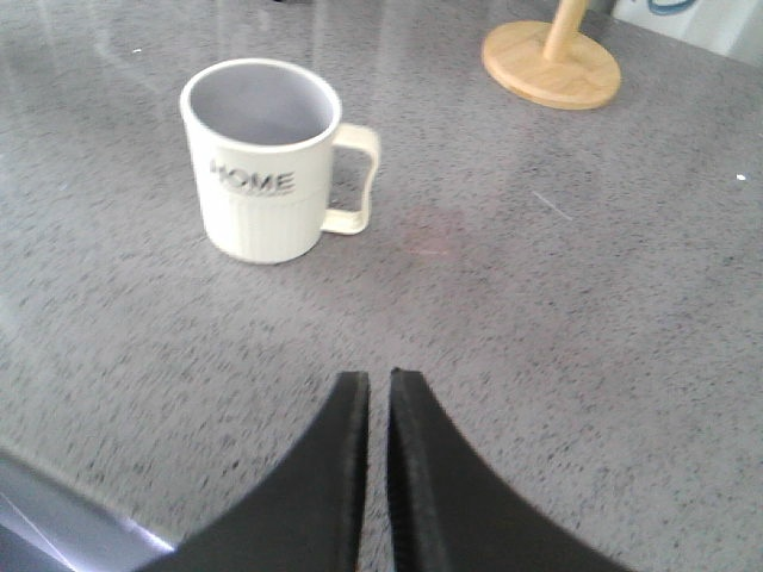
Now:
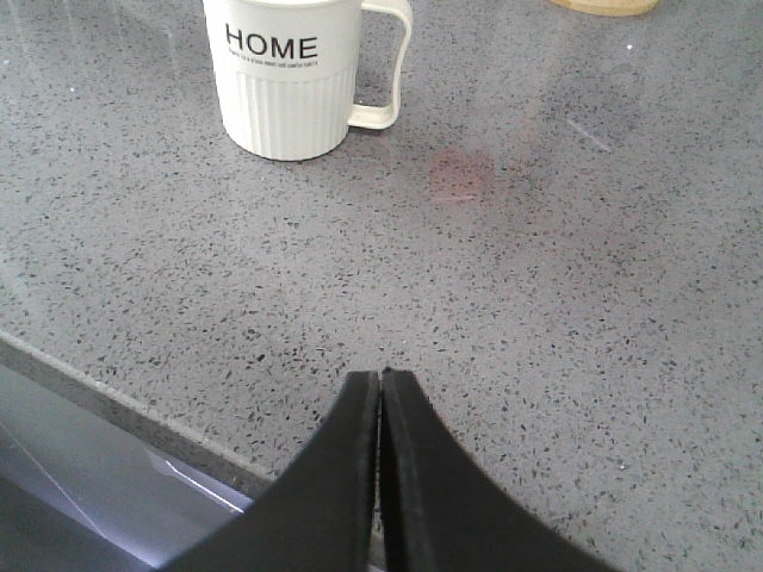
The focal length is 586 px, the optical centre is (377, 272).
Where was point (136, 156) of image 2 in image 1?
[124, 259]
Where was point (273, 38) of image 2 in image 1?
[254, 175]
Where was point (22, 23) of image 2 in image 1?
[16, 114]
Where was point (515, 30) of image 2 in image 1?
[480, 124]
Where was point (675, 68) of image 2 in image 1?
[624, 166]
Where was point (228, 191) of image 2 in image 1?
[208, 296]
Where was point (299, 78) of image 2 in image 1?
[277, 203]
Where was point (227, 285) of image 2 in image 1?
[204, 395]
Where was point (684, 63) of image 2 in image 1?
[633, 161]
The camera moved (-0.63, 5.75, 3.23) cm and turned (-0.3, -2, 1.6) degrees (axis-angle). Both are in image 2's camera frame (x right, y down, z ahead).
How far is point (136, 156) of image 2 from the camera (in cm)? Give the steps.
In image 1: (124, 259)
Lens distortion: small
With the camera's turn undone = (124, 259) rotated by (0.3, 2, -1.6) degrees = (148, 263)
Shift in y = 263 - 156 = 107 px
Pixels from centre = 263 - 272 = -9 px
Depth = (focal length · move down - pixels from centre · move ahead) / shift = (586 · 5.75 - (-9) · 3.23) / 107 = (3369.5 - (-29.07)) / 107 = 3398.57 / 107 = 31.8 cm
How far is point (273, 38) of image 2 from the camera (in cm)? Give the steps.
In image 1: (254, 175)
Lens distortion: small
With the camera's turn undone = (254, 175) rotated by (0.3, 2, -1.6) degrees = (272, 176)
Shift in y = 176 - 38 = 138 px
Pixels from centre = 176 - 272 = -96 px
Depth = (focal length · move down - pixels from centre · move ahead) / shift = (586 · 5.75 - (-96) · 3.23) / 138 = (3369.5 - (-310.08)) / 138 = 3679.58 / 138 = 26.7 cm
